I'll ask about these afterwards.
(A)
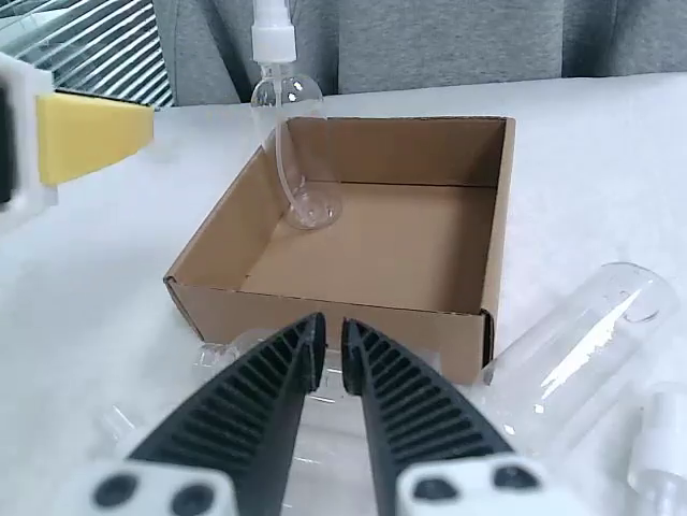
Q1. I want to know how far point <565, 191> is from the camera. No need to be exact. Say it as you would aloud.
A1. three hundred thirty-seven millimetres

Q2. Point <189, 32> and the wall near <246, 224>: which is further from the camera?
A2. point <189, 32>

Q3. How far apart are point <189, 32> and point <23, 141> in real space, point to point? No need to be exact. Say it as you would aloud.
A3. four hundred fifty-one millimetres

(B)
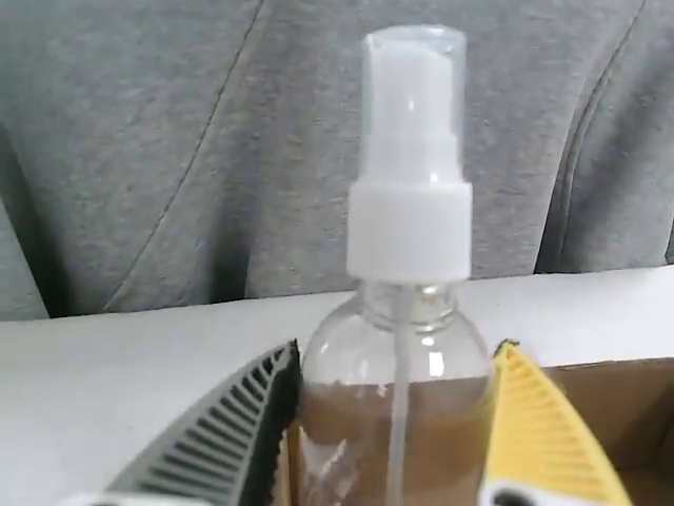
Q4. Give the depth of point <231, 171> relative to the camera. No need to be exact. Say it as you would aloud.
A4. two hundred eighty-four millimetres

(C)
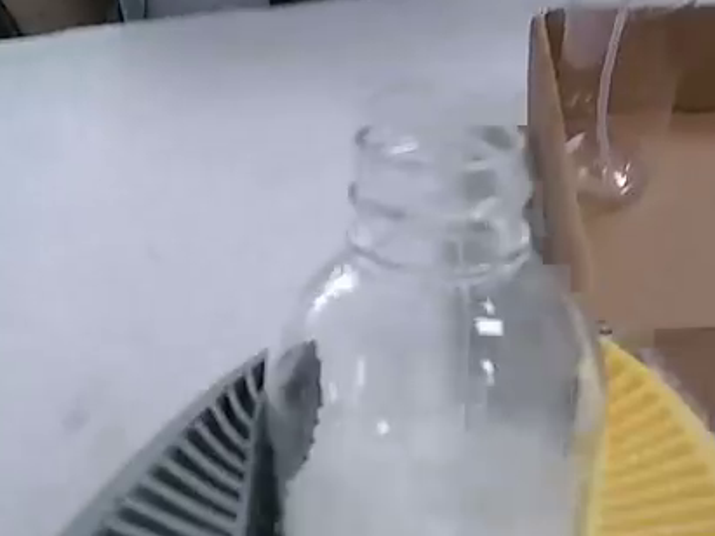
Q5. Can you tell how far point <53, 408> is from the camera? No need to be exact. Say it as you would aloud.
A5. three hundred four millimetres

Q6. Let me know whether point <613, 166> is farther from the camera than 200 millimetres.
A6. yes

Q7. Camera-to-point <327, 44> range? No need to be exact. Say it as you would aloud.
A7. four hundred eighty-three millimetres

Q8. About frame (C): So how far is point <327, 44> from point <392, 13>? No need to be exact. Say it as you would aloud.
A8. forty-nine millimetres

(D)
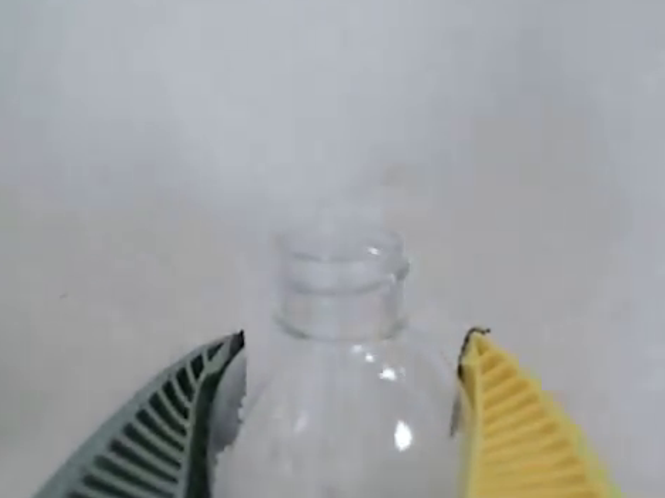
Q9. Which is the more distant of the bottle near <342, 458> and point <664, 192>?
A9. point <664, 192>

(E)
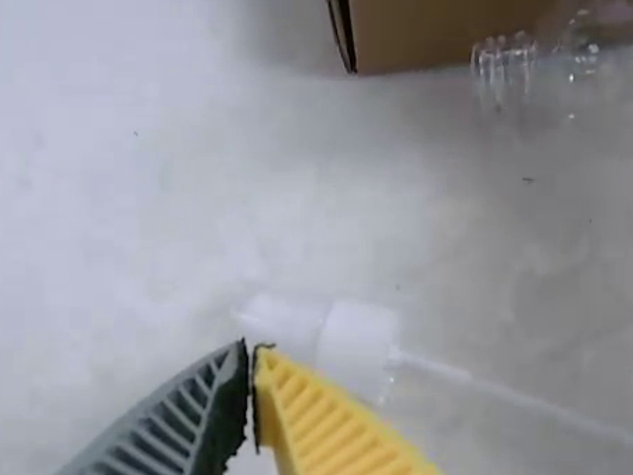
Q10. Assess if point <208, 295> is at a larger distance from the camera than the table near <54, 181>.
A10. no

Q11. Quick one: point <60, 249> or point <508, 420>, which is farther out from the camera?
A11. point <60, 249>

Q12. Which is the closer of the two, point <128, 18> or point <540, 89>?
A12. point <540, 89>

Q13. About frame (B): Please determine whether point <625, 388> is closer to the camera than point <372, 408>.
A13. no

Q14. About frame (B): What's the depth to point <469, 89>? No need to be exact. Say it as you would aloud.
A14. two hundred eighty-three millimetres

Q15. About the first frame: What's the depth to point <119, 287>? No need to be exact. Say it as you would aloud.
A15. three hundred twenty-five millimetres

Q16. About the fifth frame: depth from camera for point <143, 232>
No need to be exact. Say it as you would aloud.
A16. one hundred eighty-eight millimetres

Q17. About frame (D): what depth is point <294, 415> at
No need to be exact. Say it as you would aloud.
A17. one hundred thirty-three millimetres

